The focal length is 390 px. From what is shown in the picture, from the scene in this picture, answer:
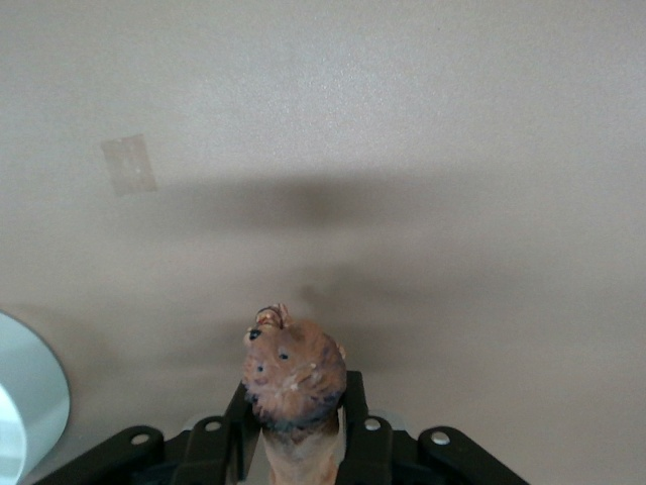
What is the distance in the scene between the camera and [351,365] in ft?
0.781

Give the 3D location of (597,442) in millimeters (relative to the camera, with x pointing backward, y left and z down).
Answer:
(-256, -179, 129)

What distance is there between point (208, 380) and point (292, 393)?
14.3cm

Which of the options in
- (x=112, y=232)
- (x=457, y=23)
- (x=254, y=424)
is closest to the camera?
(x=254, y=424)

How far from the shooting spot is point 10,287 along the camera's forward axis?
22.1cm

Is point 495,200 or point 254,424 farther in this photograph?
point 495,200

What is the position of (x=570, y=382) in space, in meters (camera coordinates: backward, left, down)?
(-0.245, -0.155, 0.086)

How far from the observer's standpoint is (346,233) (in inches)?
8.60

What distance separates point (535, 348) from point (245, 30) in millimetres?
243

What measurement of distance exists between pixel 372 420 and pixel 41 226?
205 millimetres

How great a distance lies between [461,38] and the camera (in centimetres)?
19.6

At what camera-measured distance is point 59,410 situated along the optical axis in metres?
0.228

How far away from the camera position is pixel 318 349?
0.411 feet

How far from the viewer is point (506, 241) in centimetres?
22.2

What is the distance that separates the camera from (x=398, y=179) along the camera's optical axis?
212 mm

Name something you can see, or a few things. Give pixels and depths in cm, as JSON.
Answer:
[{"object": "orange-brown lion", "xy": [294, 373], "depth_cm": 11.6}]

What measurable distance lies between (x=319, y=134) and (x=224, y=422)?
0.474 feet

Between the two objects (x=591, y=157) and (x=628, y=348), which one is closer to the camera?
(x=591, y=157)
